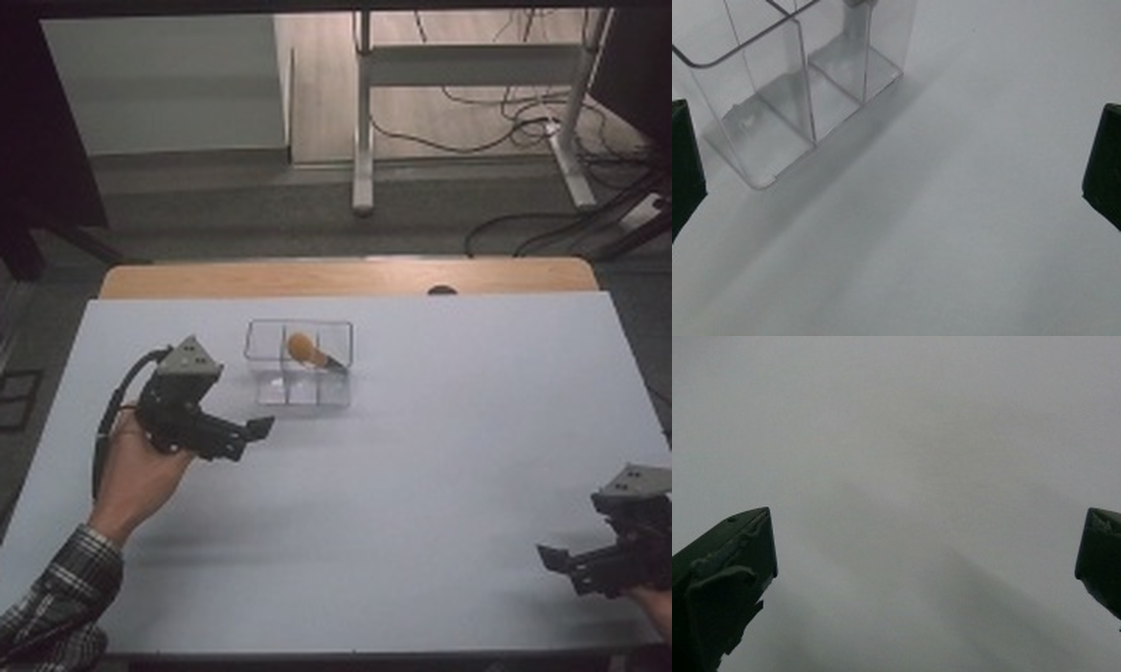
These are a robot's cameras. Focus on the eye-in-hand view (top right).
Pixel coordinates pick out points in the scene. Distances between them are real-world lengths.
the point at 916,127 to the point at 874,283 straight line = 0.100 meters
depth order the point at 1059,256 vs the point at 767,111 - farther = The point at 1059,256
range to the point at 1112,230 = 0.226 meters
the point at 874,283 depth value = 0.198 meters
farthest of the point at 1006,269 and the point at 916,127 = The point at 916,127
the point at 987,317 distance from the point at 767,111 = 0.145 meters
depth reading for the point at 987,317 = 0.196 meters
